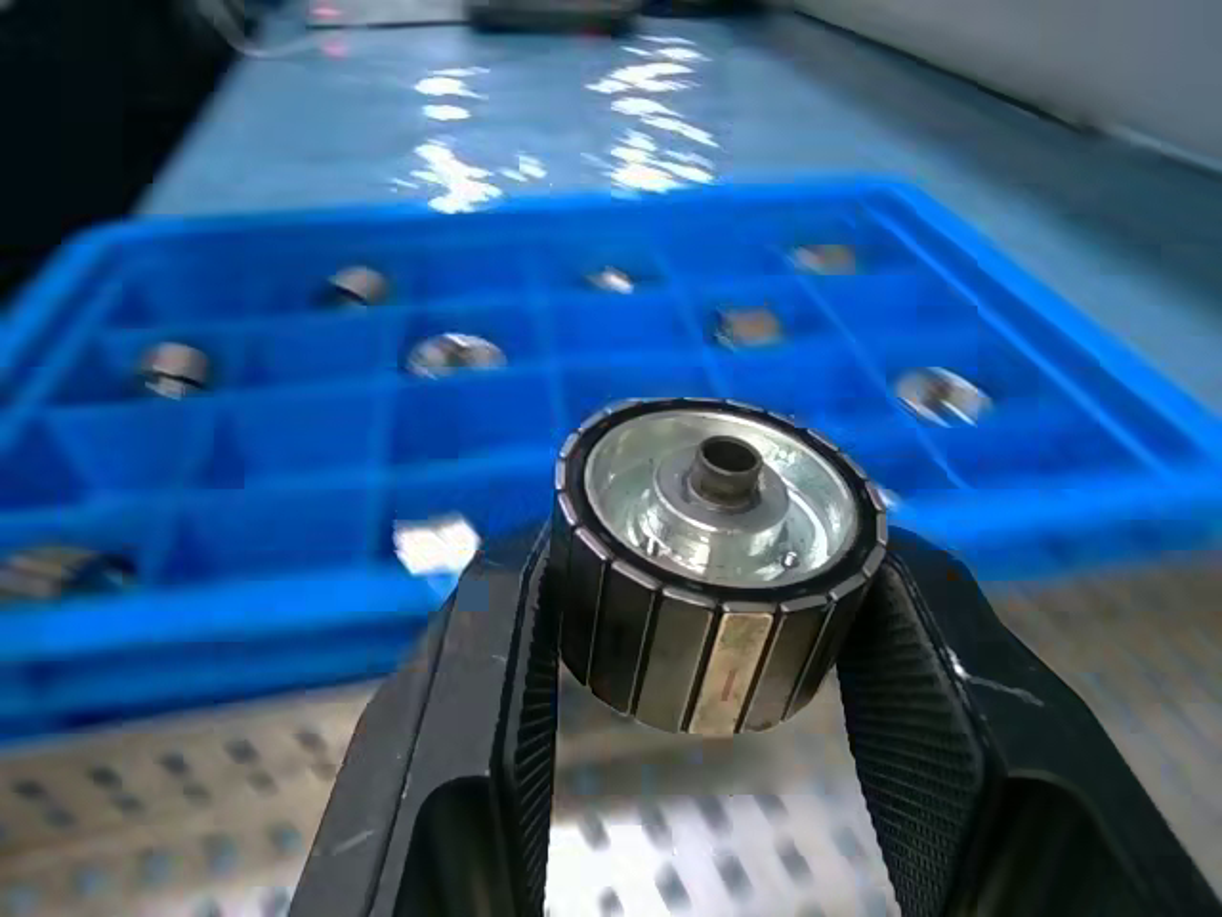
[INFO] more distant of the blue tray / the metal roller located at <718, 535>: The blue tray.
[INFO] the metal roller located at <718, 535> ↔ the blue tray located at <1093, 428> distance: 8 inches.
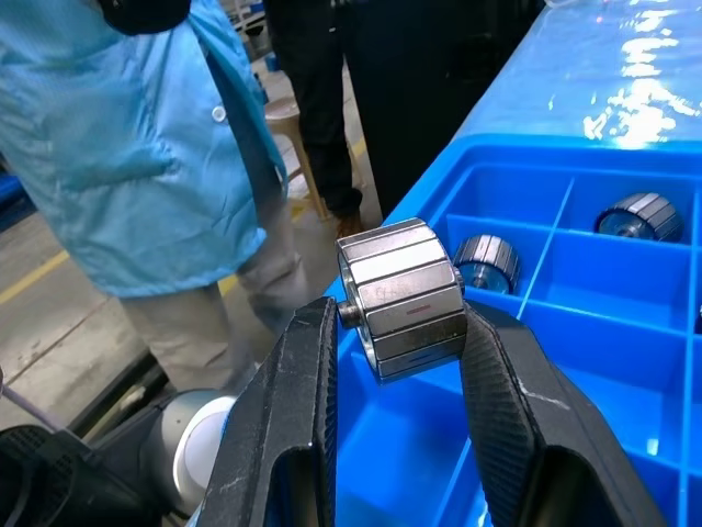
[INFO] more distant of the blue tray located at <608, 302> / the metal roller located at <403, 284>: The blue tray.
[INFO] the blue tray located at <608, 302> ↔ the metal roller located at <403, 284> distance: 6 inches.
